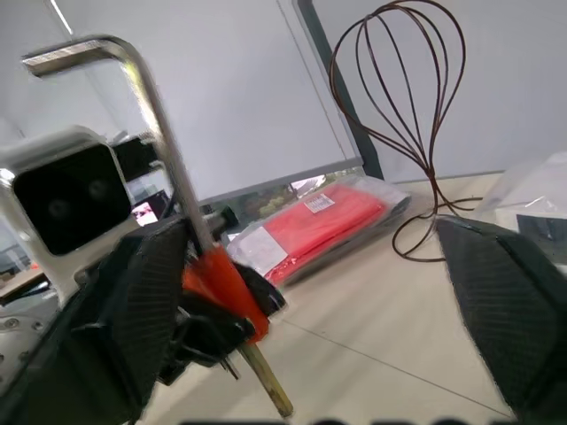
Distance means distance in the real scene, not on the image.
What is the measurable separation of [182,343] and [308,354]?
0.887 ft

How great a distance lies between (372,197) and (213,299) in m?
0.467

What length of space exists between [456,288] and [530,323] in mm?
25

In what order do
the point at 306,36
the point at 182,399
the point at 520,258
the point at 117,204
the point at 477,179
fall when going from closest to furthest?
1. the point at 520,258
2. the point at 117,204
3. the point at 182,399
4. the point at 477,179
5. the point at 306,36

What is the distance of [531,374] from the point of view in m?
0.065

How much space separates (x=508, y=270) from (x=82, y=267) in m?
0.161

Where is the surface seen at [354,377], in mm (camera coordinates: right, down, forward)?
(66, 146, 307)

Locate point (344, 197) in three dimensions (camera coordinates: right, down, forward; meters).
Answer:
(0.106, -0.023, 0.579)

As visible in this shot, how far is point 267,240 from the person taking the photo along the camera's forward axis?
573 mm

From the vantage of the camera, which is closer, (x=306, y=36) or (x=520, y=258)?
(x=520, y=258)

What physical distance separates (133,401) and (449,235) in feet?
0.275

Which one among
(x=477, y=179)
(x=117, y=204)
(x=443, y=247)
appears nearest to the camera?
(x=443, y=247)

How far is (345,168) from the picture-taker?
1.110m

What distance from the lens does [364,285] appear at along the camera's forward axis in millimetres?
431

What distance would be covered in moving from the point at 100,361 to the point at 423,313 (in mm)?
334

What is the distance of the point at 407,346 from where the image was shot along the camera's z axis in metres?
0.310

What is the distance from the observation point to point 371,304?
39.0 cm

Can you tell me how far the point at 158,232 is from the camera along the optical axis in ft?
0.270

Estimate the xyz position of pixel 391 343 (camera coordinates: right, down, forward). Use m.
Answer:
(0.103, 0.122, 0.323)

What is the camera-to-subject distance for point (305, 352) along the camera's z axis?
0.369 meters

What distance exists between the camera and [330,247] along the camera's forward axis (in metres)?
0.491

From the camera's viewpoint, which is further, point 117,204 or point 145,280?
point 117,204

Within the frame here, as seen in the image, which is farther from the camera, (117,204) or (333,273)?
(333,273)
